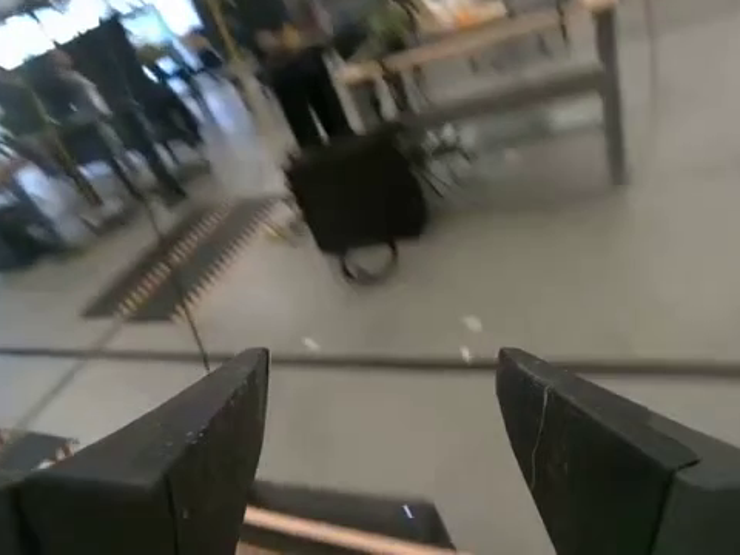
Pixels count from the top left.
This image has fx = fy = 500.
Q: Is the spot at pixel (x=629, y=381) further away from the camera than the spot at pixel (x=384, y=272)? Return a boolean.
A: false
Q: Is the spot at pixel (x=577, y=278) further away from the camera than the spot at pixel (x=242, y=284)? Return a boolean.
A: false
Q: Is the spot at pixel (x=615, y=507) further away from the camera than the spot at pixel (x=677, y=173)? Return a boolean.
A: false
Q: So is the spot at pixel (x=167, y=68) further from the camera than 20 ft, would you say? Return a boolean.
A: false
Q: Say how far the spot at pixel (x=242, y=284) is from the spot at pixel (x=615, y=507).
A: about 9.6 ft
